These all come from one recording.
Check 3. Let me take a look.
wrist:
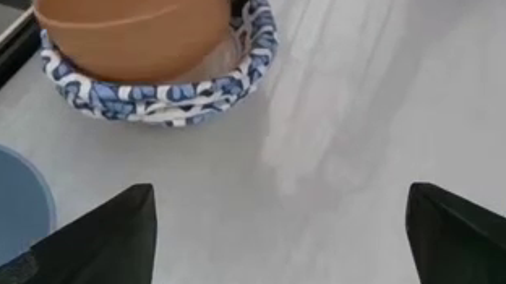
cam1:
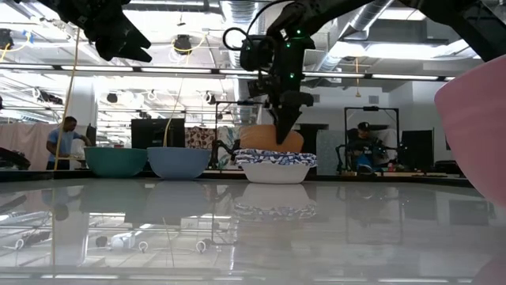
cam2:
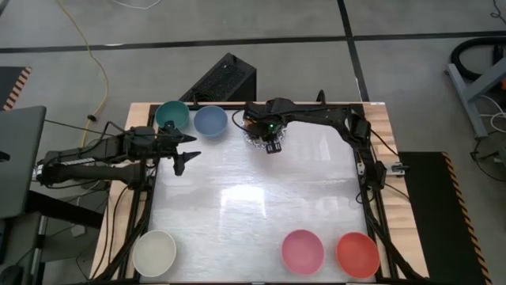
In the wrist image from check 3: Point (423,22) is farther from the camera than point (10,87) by 9.0 cm.
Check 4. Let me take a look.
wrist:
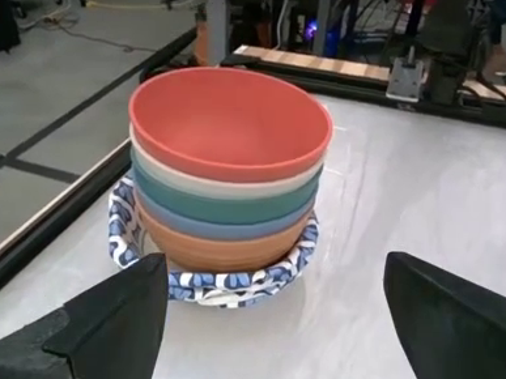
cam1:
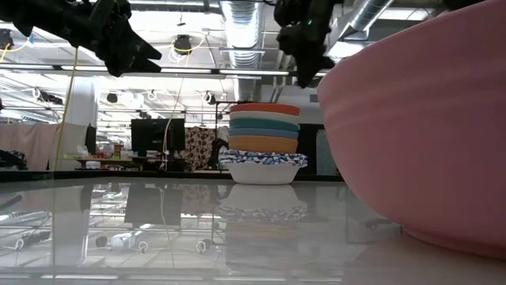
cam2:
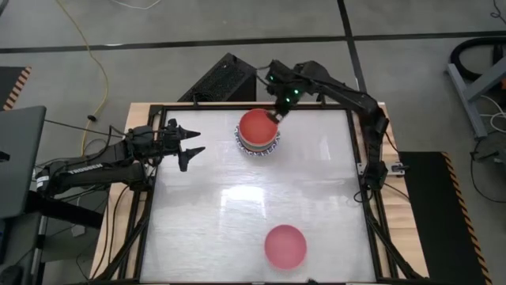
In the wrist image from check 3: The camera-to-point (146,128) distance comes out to 43.4 cm.
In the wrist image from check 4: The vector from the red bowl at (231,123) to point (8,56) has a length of 344.2 cm.
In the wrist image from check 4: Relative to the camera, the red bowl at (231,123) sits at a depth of 37.5 cm.
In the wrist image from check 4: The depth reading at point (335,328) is 36.6 cm.
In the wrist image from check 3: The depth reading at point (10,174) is 32.2 cm.
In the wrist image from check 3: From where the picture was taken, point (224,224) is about 37.7 cm away.
